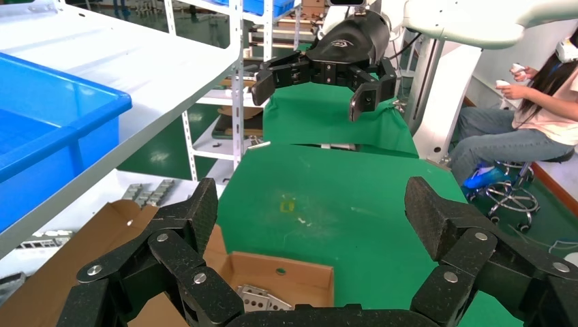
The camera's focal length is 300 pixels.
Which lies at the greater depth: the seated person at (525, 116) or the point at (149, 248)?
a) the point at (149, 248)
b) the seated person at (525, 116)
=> b
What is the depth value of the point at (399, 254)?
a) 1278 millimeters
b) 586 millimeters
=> b
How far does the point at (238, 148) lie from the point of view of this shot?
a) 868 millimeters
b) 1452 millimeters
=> a
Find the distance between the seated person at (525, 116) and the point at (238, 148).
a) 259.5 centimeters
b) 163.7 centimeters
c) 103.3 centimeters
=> b
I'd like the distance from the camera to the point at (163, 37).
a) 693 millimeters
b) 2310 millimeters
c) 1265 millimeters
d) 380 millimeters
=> a
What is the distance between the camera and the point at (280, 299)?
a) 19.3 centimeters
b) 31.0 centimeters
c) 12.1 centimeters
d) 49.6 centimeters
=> d
